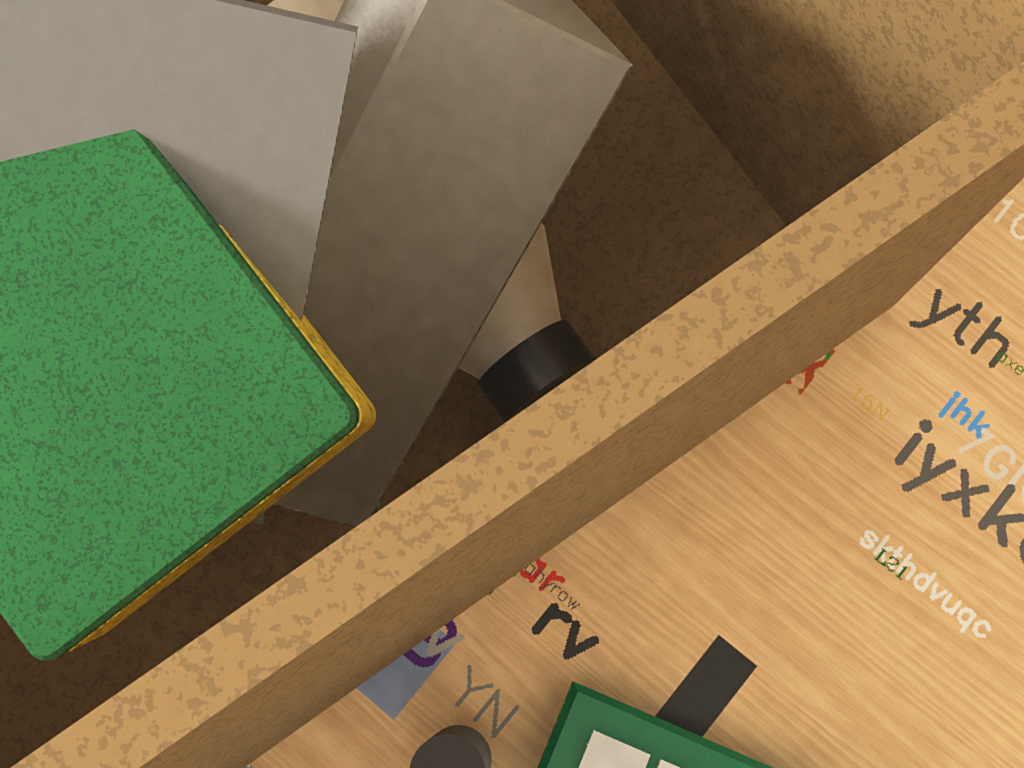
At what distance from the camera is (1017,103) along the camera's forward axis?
24.0 centimetres

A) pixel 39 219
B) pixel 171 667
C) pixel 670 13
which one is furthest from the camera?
pixel 670 13

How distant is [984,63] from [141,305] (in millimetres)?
160

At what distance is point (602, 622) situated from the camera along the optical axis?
0.39 m

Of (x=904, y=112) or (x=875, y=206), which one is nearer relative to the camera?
(x=875, y=206)

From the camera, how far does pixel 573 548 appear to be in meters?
0.40

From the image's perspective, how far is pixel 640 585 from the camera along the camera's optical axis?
394 mm

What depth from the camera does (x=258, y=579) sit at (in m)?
0.39

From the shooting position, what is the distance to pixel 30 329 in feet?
0.81

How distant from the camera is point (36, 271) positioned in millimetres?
248

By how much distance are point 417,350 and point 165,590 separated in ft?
0.41

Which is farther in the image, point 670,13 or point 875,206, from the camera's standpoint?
point 670,13

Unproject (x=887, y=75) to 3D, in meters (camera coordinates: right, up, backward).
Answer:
(0.080, 0.065, -0.300)

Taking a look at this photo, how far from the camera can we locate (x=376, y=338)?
1.030ft

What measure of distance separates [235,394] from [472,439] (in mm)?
158

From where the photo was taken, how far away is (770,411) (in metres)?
0.40

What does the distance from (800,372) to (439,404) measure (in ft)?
0.34

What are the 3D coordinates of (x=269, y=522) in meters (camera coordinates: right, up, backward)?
(-0.068, -0.039, -0.395)

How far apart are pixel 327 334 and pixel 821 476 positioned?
0.526ft

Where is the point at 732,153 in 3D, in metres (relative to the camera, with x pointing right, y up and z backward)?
(0.064, 0.067, -0.413)

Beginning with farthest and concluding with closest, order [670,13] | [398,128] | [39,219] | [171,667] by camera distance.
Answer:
[670,13]
[398,128]
[39,219]
[171,667]

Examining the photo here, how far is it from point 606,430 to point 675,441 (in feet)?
0.35

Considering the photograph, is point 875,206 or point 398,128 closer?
point 875,206
